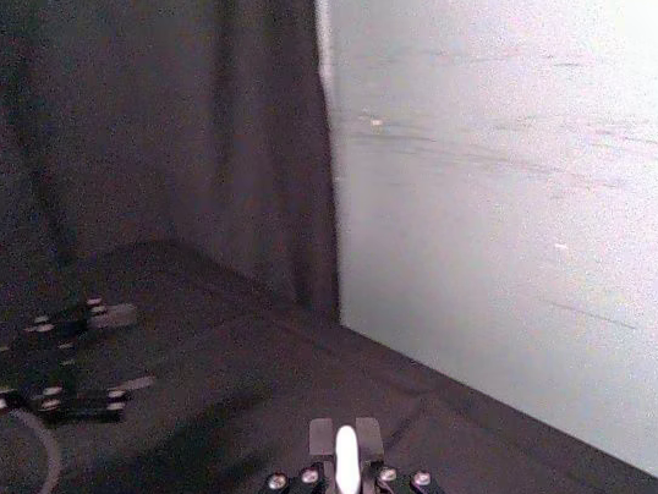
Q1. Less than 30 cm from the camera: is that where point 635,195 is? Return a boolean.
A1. False

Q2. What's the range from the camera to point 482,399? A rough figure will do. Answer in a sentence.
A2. Point 482,399 appears at a camera distance of 46 cm.

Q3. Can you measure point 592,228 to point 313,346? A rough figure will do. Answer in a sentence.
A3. The segment joining point 592,228 and point 313,346 has a length of 41 cm.

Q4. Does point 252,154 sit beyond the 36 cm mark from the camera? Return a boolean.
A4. True

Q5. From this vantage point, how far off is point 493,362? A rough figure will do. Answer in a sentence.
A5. From where the picture was taken, point 493,362 is about 83 cm away.

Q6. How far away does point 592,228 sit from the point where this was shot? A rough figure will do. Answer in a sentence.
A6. In this image, the depth of point 592,228 is roughly 65 cm.

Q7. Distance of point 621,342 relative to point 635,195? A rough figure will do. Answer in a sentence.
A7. The vector from point 635,195 to point 621,342 has a length of 21 cm.

